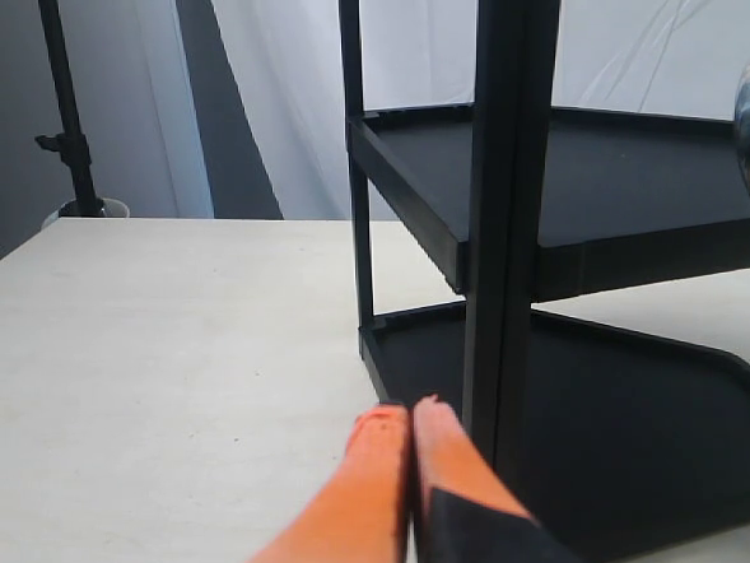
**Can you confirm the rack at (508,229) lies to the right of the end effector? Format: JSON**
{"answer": true}

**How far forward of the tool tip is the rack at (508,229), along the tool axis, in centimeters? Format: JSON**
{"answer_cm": 11.0}

